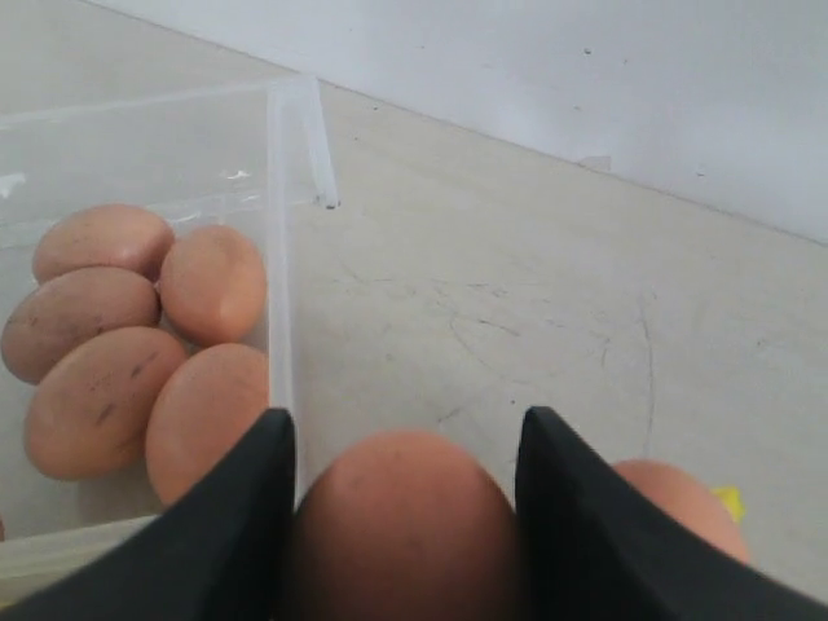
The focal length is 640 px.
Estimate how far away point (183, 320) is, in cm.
24.6
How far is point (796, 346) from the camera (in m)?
0.255
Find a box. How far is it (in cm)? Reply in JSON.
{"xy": [234, 155], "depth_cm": 34.6}
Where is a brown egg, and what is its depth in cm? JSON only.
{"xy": [91, 408], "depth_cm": 20.4}
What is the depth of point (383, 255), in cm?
32.3
